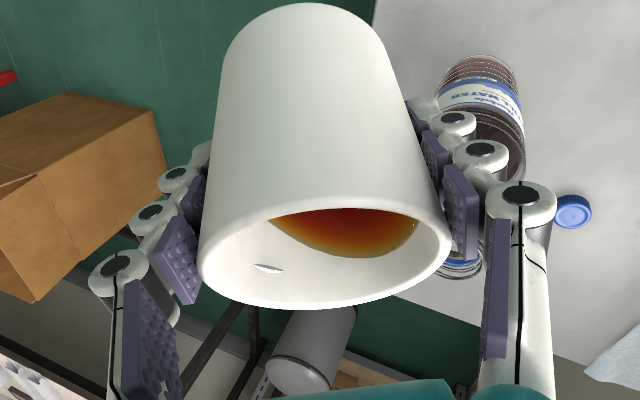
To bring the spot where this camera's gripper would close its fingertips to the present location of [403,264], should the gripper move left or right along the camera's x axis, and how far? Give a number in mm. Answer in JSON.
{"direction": "right", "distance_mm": 34}

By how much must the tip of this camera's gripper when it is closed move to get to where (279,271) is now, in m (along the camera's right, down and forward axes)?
(-0.015, 0.045, 0.003)

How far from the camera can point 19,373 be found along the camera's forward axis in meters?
1.11

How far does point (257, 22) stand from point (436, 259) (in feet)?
0.35

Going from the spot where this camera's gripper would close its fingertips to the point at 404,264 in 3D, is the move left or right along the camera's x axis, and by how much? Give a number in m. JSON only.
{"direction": "right", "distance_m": 0.034}

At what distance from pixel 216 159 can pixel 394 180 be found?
56mm

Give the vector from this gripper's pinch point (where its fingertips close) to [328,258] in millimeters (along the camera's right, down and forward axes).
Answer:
(5, 41, 11)

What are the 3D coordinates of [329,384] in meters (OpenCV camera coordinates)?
(0.033, 0.637, 1.274)

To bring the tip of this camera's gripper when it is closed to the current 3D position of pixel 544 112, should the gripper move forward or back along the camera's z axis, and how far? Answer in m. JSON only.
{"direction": "forward", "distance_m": 0.160}

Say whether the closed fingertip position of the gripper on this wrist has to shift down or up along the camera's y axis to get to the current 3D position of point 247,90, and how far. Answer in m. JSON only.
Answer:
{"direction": "up", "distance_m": 0.019}

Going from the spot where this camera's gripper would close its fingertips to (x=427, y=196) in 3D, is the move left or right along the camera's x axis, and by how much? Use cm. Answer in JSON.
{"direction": "right", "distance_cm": 3.1}

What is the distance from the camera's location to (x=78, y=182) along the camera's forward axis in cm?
110.6

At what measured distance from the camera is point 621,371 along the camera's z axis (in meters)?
0.43

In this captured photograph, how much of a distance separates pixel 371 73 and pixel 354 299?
3.39 inches

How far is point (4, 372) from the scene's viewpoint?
124.7 cm

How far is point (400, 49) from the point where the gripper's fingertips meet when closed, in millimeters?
220

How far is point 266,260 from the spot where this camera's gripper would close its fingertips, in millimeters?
46

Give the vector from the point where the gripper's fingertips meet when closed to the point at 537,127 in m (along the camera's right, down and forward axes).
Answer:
(0.189, -0.046, 0.169)

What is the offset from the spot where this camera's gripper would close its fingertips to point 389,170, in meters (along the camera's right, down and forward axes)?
(0.020, 0.008, -0.052)

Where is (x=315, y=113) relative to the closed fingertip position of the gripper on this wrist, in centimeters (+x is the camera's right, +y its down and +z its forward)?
(0.0, -0.8, -4.5)
